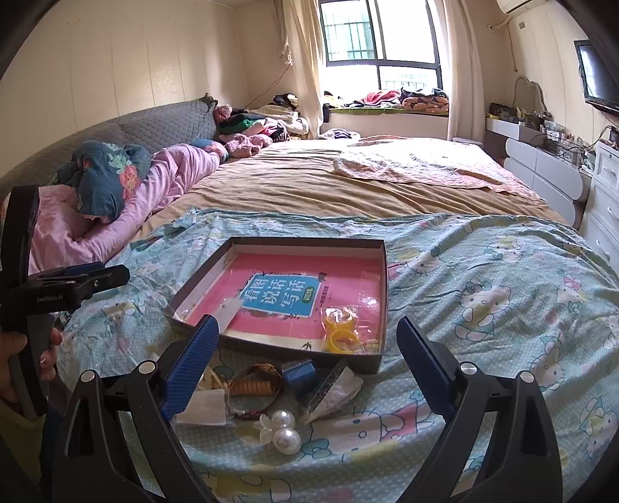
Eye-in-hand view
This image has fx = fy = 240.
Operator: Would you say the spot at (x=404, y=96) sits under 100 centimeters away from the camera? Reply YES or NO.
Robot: NO
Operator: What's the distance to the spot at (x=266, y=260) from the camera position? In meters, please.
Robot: About 0.448 meters from the camera.
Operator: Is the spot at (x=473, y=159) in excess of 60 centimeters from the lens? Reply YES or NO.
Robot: YES
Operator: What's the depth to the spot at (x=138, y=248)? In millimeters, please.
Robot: Approximately 571 millimeters.
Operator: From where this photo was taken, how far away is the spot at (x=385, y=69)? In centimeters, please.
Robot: I'd estimate 243.0 centimeters.
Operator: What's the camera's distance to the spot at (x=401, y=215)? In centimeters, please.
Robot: The spot at (x=401, y=215) sits about 52.1 centimeters away.
